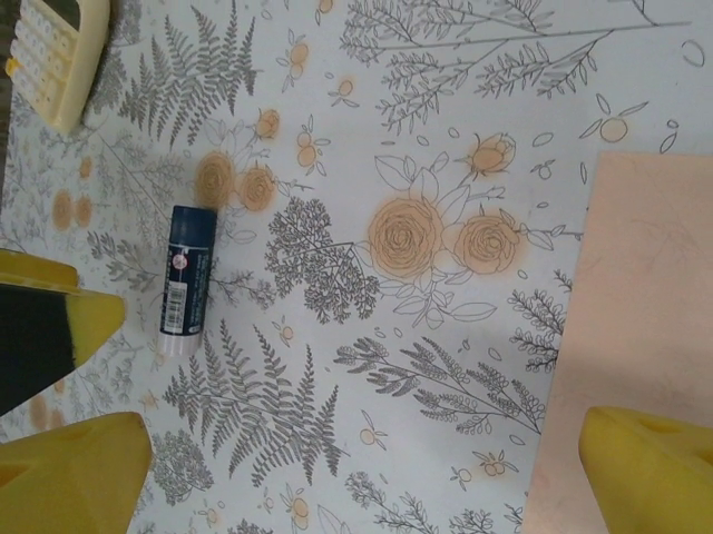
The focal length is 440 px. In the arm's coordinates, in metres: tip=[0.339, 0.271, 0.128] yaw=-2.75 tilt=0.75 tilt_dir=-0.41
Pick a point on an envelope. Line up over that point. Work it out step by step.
Envelope: at (637, 342)
Spot straight below the gripper: (505, 362)
Error right in the picture ≈ 0.049 m
Error up in the picture ≈ 0.011 m
Picture right, in the arm's axes = (cos(yaw), sin(yaw)) = (cos(-2.75), sin(-2.75)) = (-0.924, -0.382)
Picture up, in the arm's axes = (-sin(yaw), cos(yaw)) = (0.382, -0.924)
Move = error right × picture right + error up × picture up = 0.049 × (-0.924, -0.382) + 0.011 × (0.382, -0.924) = (-0.041, -0.029) m
New position = tip + move = (0.339, 0.271) + (-0.041, -0.029) = (0.298, 0.242) m
Distance to move = √((-0.041)² + (-0.029)²) = 0.050 m
Lined up before moving (within 0.02 m)? 0.050 ≥ 0.02, so no
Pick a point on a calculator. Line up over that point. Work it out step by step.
Calculator: at (60, 33)
Spot straight below the gripper: (505, 362)
Error right in the picture ≈ -0.342 m
Error up in the picture ≈ 0.255 m
Picture right, in the arm's axes = (cos(yaw), sin(yaw)) = (cos(-2.75), sin(-2.75)) = (-0.924, -0.382)
Picture up, in the arm's axes = (-sin(yaw), cos(yaw)) = (0.382, -0.924)
Move = error right × picture right + error up × picture up = -0.342 × (-0.924, -0.382) + 0.255 × (0.382, -0.924) = (0.413, -0.105) m
New position = tip + move = (0.339, 0.271) + (0.413, -0.105) = (0.752, 0.166) m
Distance to move = √(0.413² + (-0.105)²) = 0.426 m
Lined up before moving (within 0.02 m)? 0.426 ≥ 0.02, so no
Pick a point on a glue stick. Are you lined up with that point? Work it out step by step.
Glue stick: at (192, 238)
Spot straight below the gripper: (505, 362)
Error right in the picture ≈ -0.183 m
Error up in the picture ≈ 0.069 m
Picture right, in the arm's axes = (cos(yaw), sin(yaw)) = (cos(-2.75), sin(-2.75)) = (-0.924, -0.382)
Picture up, in the arm's axes = (-sin(yaw), cos(yaw)) = (0.382, -0.924)
Move = error right × picture right + error up × picture up = -0.183 × (-0.924, -0.382) + 0.069 × (0.382, -0.924) = (0.195, 0.006) m
New position = tip + move = (0.339, 0.271) + (0.195, 0.006) = (0.534, 0.277) m
Distance to move = √(0.195² + 0.006²) = 0.195 m
Lined up (within 0.02 m)? 0.195 ≥ 0.02, so no
